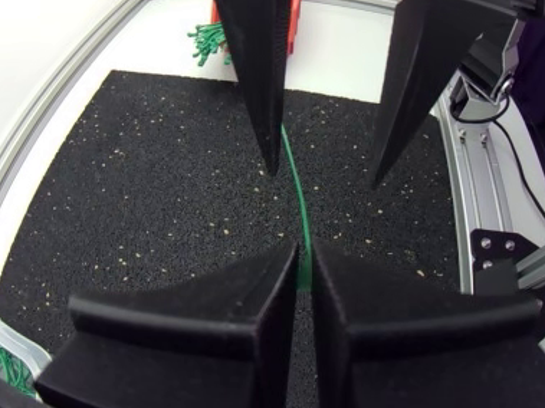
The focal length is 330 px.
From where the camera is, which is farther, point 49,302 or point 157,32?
point 157,32

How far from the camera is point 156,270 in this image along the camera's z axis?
0.352m

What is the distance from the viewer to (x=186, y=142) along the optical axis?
43.9 centimetres

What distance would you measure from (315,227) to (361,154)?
0.427ft

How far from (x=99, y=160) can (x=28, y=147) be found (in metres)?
0.177

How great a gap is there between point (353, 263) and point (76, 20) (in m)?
0.720

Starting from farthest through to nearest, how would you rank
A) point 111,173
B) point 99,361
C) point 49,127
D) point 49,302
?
point 49,127
point 111,173
point 49,302
point 99,361

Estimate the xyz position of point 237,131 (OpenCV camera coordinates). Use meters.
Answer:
(-0.049, -0.101, 0.450)

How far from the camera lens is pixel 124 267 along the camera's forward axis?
13.83 inches

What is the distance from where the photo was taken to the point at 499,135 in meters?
0.463

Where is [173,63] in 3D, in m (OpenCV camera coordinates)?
(-0.189, -0.253, 0.544)

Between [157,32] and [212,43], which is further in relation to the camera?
[157,32]

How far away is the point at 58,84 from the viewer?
1.571 ft

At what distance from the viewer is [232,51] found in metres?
0.091

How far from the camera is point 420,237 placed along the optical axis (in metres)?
0.371

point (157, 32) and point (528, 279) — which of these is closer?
point (528, 279)

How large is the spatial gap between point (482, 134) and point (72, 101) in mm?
707

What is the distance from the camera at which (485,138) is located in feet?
1.364

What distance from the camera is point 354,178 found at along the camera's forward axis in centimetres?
41.2

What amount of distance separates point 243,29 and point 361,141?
0.384 metres

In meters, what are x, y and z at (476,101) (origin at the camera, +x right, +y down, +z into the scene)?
(0.290, -0.140, 0.381)

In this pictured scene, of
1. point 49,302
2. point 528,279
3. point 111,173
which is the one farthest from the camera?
point 111,173

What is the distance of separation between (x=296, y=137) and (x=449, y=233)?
0.804ft
